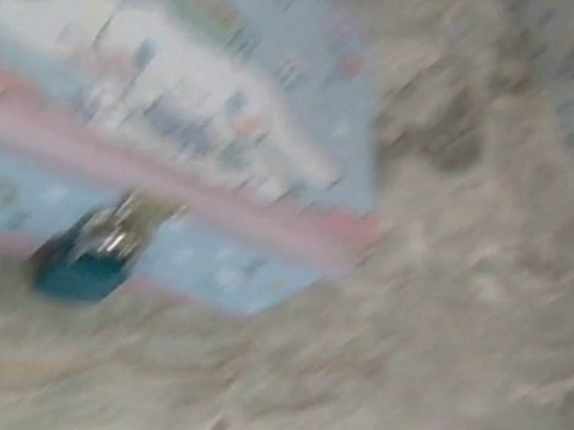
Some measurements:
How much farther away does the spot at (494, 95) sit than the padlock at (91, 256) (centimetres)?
32.2
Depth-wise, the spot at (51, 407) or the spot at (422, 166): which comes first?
spot at (51, 407)
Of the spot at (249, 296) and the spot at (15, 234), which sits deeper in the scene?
spot at (249, 296)
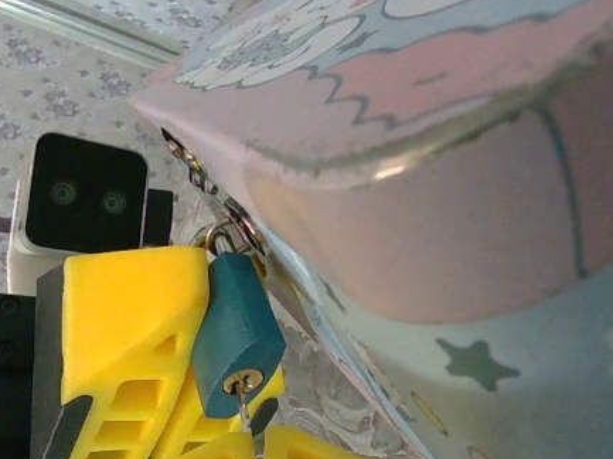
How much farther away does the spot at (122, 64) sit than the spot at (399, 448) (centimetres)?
58.7
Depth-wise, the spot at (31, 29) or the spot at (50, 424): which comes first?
spot at (50, 424)
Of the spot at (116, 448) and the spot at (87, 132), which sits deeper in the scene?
spot at (87, 132)
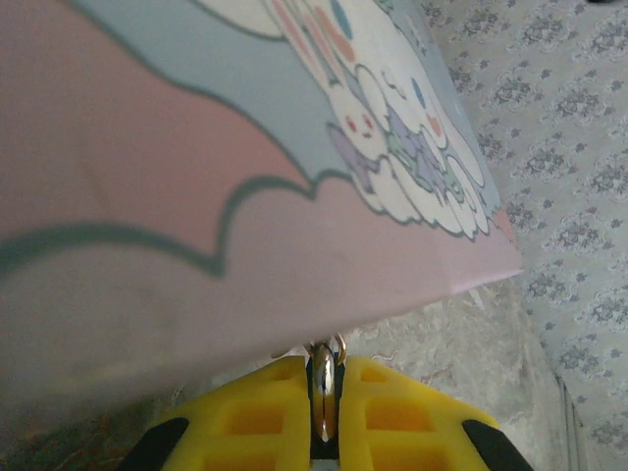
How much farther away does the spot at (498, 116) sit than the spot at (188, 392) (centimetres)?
48.6
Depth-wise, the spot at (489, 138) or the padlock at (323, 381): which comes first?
padlock at (323, 381)
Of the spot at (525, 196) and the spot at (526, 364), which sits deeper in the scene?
spot at (525, 196)
